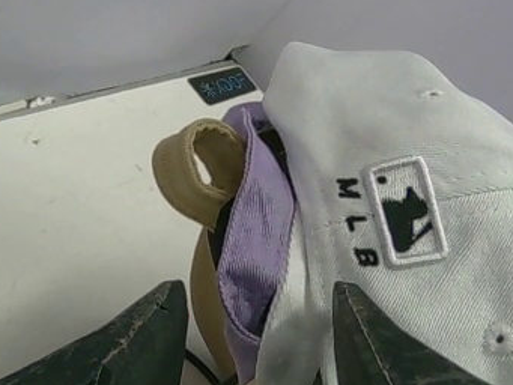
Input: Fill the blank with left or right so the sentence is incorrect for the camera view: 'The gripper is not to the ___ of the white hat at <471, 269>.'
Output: Left.
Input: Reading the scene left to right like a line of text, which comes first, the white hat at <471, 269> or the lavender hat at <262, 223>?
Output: The lavender hat.
